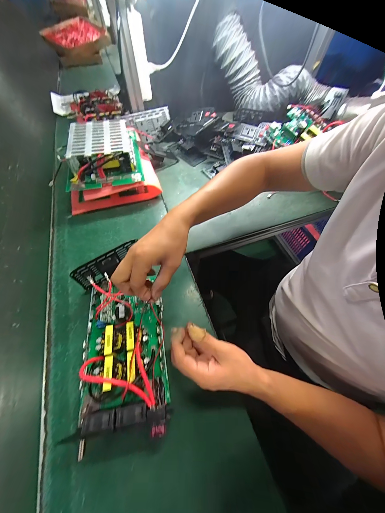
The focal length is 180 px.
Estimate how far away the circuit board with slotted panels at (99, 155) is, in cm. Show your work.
Edges: (64, 155), (139, 155)
Actual size ≈ 19.6 cm
Size in pixels = 139 − 64 = 75 px
Depth = focal length × actual size ÷ size in pixels = 180 × 19.6 ÷ 75 = 47.0 cm
